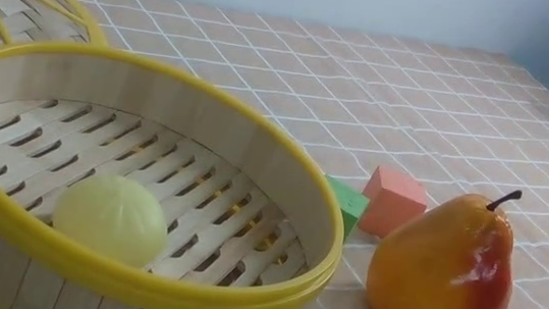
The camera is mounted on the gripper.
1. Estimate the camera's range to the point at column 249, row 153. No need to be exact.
~57 cm
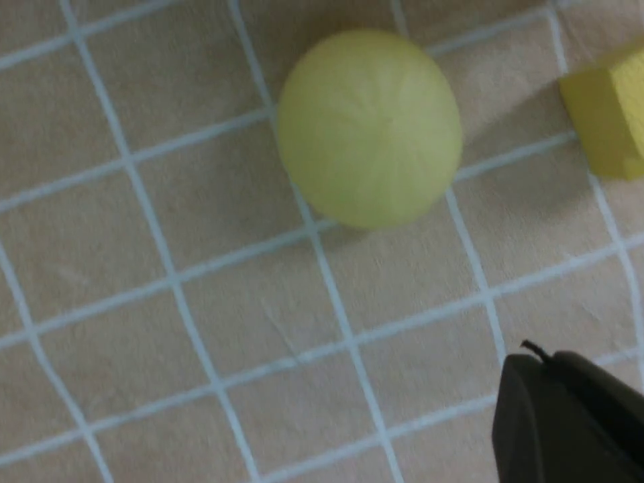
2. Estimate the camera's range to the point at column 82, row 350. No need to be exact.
~20 cm
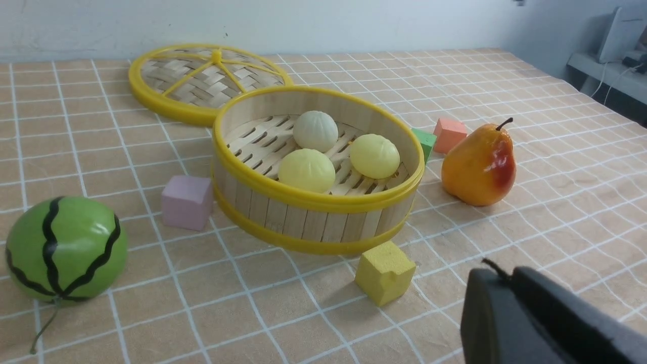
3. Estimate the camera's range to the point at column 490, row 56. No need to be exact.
~112 cm
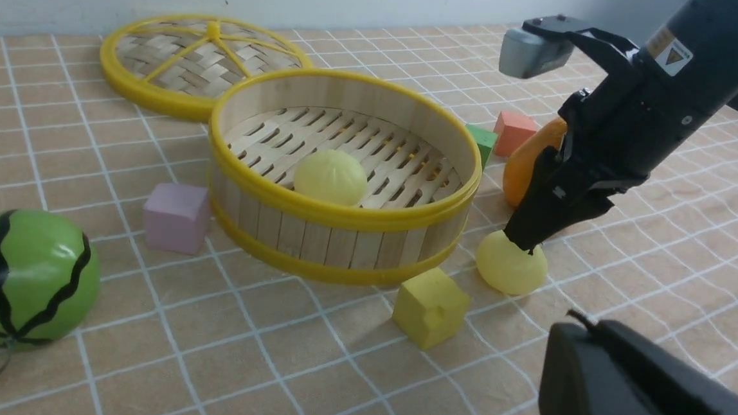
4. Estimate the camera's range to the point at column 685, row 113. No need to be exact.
~33 cm
